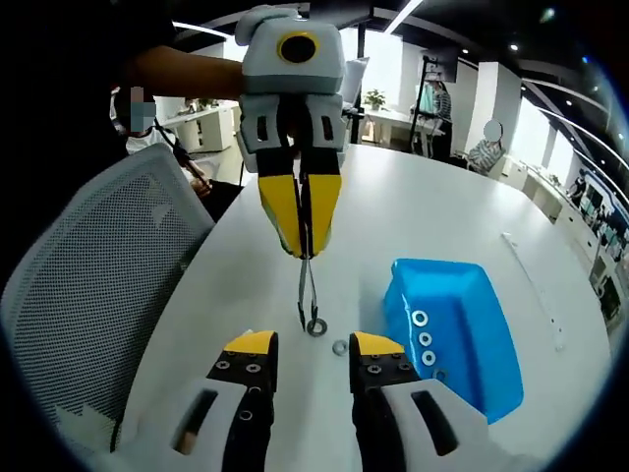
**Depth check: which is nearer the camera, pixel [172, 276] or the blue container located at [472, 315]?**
The blue container located at [472, 315].

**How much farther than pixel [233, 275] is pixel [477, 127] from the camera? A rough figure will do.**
Approximately 92 inches.

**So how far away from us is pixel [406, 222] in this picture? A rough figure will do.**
Approximately 13 inches.

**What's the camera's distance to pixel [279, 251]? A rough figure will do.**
Approximately 10 inches.

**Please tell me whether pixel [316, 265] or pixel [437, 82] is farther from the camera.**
Pixel [437, 82].

